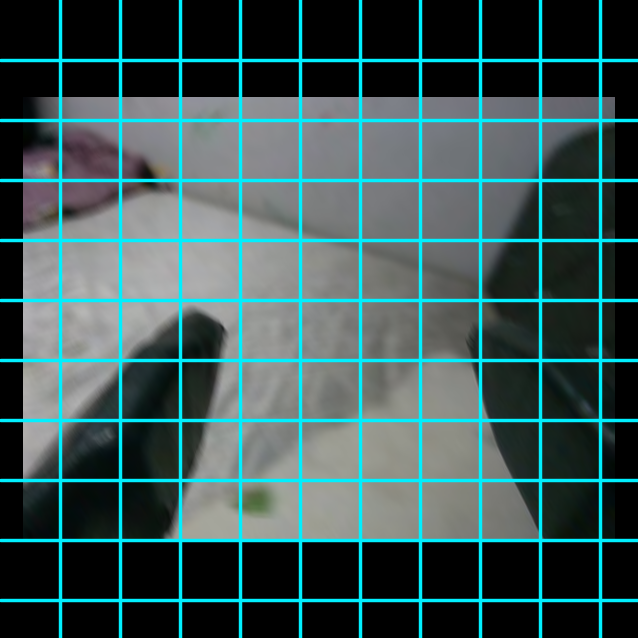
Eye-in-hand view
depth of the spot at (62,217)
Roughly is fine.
Roughly 104 cm.

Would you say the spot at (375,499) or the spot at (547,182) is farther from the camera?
The spot at (547,182).

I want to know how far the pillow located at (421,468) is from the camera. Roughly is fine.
Roughly 37 cm.

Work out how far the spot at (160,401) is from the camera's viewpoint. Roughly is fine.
Roughly 6 cm.

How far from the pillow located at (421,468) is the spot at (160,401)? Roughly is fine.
Roughly 36 cm.

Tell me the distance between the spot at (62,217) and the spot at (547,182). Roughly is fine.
Roughly 136 cm.

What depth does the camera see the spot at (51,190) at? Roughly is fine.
Roughly 111 cm.

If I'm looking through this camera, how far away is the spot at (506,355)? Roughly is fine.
Roughly 8 cm.

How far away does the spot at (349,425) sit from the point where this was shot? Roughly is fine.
Roughly 45 cm.

